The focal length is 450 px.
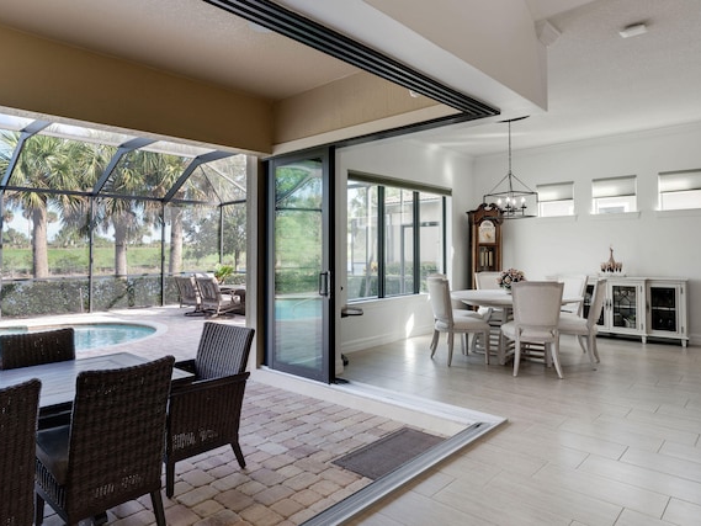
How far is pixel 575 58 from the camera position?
398 centimetres

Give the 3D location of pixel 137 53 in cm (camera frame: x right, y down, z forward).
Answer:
(-165, -162, 348)

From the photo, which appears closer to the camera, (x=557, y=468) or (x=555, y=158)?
(x=557, y=468)

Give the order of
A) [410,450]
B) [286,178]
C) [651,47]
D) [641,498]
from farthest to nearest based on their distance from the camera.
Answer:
[286,178], [651,47], [410,450], [641,498]

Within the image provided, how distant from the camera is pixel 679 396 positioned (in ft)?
13.3

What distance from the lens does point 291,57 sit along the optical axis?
3.63 meters

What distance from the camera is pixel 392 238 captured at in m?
6.90

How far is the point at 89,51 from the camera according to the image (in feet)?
11.1

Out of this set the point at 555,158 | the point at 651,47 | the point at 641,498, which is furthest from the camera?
the point at 555,158

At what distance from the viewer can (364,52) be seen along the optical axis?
214 centimetres

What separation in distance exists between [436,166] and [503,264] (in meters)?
2.14

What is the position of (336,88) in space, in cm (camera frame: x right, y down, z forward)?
(-13, -162, 419)

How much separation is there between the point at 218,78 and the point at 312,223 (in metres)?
1.57

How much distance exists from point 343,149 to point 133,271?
8140mm

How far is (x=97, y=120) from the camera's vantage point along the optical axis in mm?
3395

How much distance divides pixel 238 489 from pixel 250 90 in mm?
3519

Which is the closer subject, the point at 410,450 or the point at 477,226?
the point at 410,450

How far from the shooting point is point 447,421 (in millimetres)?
3484

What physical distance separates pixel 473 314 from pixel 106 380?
4740mm

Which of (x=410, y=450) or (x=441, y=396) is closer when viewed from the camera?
(x=410, y=450)

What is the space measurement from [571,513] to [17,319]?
33.4 feet

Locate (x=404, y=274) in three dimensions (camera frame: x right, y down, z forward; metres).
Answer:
(0.84, 0.17, 7.06)

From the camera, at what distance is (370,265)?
653 cm
